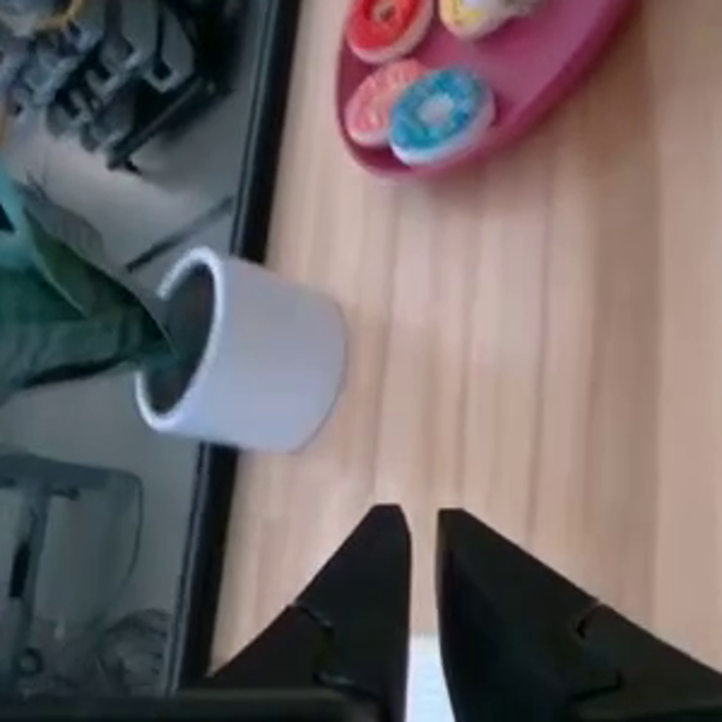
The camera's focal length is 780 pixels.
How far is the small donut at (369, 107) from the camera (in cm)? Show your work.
True size ≈ 4.6 cm
Edge pixels: (357, 143), (398, 61)
Apparent size = √((398 - 357)² + (143 - 61)²) = 92 px
Distance from the camera = focal length × true size / apparent size = 780 × 4.6 / 92 = 39.0 cm
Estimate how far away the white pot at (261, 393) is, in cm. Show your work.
True size ≈ 8.8 cm
Edge pixels: (222, 441), (266, 271)
Apparent size = √((266 - 222)² + (441 - 271)²) = 176 px
Distance from the camera = focal length × true size / apparent size = 780 × 8.8 / 176 = 39.0 cm
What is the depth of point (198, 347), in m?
0.383
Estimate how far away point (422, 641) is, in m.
0.311
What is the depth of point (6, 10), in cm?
240.0
